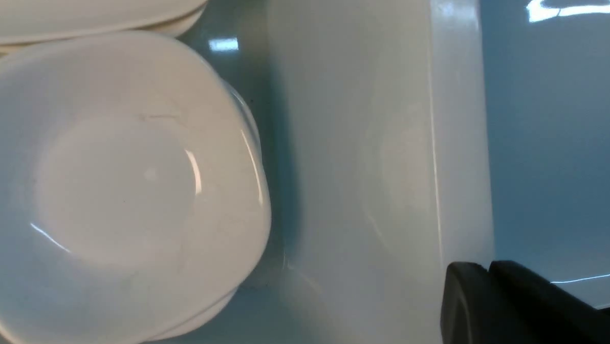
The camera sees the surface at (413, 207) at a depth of 14.2 cm.
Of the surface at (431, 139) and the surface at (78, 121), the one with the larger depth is the surface at (78, 121).
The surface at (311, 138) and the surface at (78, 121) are 10.1 cm apart.
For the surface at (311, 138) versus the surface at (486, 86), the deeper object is the surface at (486, 86).
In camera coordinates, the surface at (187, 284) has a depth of 20.4 cm.
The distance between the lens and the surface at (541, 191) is 31.3 cm.
